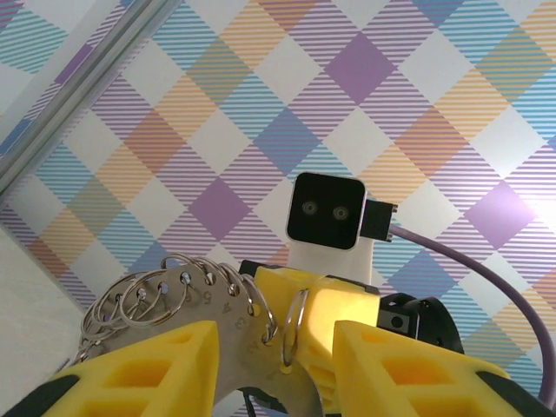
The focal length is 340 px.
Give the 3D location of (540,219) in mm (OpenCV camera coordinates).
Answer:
(458, 17, 577)

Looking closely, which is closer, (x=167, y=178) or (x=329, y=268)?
(x=329, y=268)

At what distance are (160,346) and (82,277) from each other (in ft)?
2.342

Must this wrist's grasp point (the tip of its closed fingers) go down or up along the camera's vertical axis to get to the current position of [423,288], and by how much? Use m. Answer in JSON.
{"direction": "down", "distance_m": 0.109}

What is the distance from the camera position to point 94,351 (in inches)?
4.77

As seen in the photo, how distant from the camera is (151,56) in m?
0.622

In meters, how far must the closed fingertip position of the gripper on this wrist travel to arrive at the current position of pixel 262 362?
0.030

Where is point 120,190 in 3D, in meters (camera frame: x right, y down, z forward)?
(-0.295, -0.037, 0.657)

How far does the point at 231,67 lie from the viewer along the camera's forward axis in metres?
0.610

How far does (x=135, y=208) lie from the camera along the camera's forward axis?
65.8cm

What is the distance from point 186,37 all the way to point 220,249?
15.47 inches

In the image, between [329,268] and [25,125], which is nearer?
[329,268]

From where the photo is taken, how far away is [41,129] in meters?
0.626

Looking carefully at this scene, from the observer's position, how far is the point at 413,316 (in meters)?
0.182

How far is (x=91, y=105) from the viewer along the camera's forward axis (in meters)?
0.642

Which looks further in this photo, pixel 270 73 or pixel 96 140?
pixel 96 140

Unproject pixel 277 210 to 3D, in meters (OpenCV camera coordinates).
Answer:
(0.008, 0.002, 0.630)

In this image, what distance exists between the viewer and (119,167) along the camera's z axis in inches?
25.67

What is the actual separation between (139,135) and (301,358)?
0.621 m

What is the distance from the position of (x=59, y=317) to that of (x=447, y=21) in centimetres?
81.1

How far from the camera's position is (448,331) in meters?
0.232

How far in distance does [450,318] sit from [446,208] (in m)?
0.408

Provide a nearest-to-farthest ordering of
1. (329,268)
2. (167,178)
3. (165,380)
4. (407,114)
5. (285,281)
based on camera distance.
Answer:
1. (165,380)
2. (285,281)
3. (329,268)
4. (407,114)
5. (167,178)

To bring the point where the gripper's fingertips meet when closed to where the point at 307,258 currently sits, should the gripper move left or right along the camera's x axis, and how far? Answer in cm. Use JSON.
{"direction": "right", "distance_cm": 1.9}

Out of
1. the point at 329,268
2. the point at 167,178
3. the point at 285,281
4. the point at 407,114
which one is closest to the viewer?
the point at 285,281

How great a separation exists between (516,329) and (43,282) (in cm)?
84.4

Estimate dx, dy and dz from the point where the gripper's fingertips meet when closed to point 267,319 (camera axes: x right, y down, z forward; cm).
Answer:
(-0.3, 0.2, 2.1)
